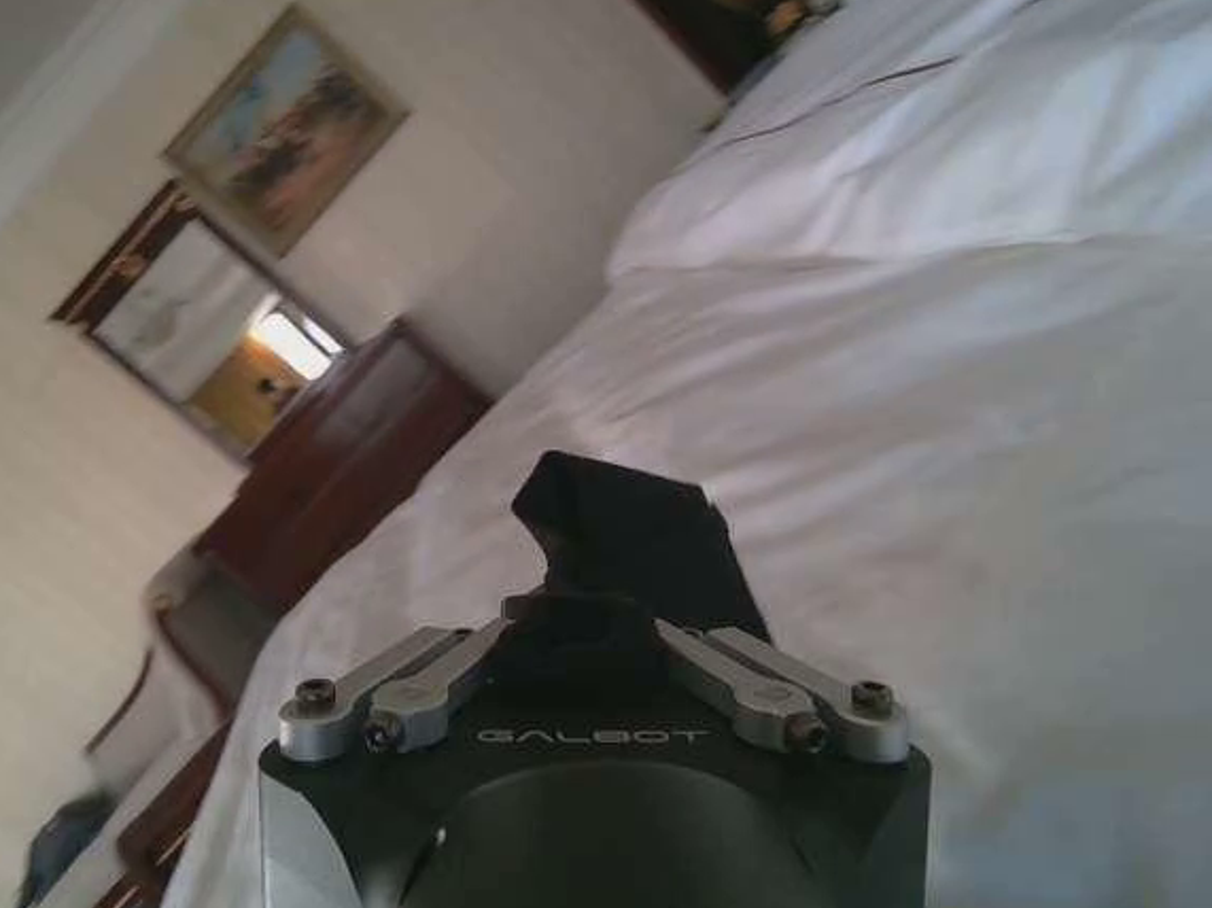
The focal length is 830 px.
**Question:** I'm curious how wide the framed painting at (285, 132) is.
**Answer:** About 2.7 ft across.

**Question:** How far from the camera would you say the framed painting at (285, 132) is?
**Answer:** I'd estimate 11.0 ft.

